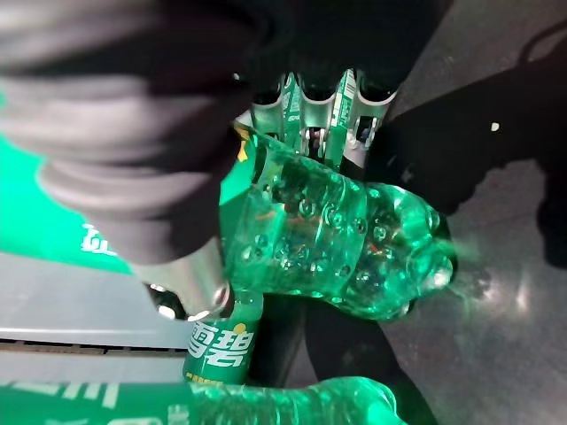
From the look of it, pixel (516, 259) is 113 mm from the camera.
From the lens, pixel (412, 344) is about 149 mm away.
The photo places pixel (294, 365) at a depth of 254 mm.
The depth of pixel (173, 255) is 72 mm.
Comparing pixel (486, 374) and pixel (232, 181), the smaller distance from the camera belongs to pixel (232, 181).
From the lens, pixel (493, 183) is about 124 mm away.
The distance from pixel (412, 344) to pixel (516, 259) is 65 mm.
